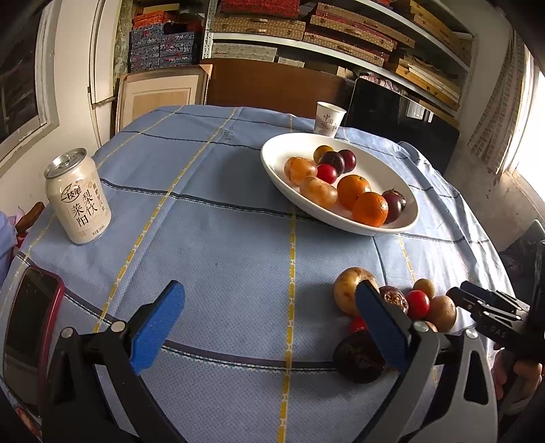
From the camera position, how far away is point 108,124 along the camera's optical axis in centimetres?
100.9

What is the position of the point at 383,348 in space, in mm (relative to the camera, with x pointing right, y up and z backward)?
(49, -53, -69)

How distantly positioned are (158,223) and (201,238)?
0.055 meters

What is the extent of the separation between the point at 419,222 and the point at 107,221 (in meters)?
0.456

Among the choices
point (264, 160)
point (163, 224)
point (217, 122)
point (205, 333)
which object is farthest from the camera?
point (217, 122)

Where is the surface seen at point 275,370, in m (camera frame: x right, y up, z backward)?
(0.004, -0.107, -0.127)

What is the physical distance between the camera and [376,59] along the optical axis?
873 mm

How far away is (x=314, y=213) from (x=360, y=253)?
2.85 inches

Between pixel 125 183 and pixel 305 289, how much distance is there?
0.882 ft

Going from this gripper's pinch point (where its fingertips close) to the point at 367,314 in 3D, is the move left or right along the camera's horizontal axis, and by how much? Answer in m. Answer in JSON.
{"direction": "right", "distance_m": 0.049}

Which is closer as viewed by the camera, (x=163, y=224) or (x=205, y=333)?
(x=205, y=333)

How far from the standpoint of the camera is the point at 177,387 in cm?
10.3

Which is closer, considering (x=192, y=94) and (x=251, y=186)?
(x=251, y=186)

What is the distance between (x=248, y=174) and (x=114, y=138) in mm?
305

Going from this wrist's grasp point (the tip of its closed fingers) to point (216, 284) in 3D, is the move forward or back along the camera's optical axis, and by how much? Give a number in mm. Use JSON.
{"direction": "forward", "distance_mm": 41}

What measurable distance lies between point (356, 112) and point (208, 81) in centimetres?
89.6

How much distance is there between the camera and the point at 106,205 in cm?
18.0

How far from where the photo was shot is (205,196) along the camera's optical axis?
0.247 meters

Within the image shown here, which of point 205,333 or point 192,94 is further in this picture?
point 192,94

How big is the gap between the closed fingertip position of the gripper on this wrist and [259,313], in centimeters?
4.7

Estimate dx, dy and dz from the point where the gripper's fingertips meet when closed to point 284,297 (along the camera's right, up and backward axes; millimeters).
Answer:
(13, -28, -42)

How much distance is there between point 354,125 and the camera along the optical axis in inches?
43.57

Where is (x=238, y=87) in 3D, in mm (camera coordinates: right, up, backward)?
(-185, 820, -1049)

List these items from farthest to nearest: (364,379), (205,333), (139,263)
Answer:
(139,263) → (205,333) → (364,379)

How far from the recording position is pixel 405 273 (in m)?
0.211

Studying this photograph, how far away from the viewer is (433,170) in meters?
0.489

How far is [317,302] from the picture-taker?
0.570 feet
